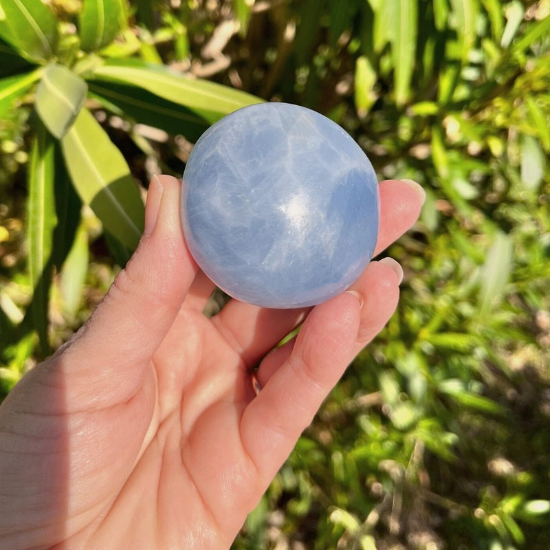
Operator: How far off is the blue calcite sphere at (279, 206) from whoever took this picture?
Robot: 214 millimetres
Operator: How far off is the green leaf at (42, 229) from whoever took this picture?
Robot: 280 millimetres
Operator: How far off is the spot at (156, 207) from whoever took this picture?
Robot: 227 millimetres
Operator: How far off is the spot at (279, 232) from whoever took this picture?
Robot: 215 millimetres
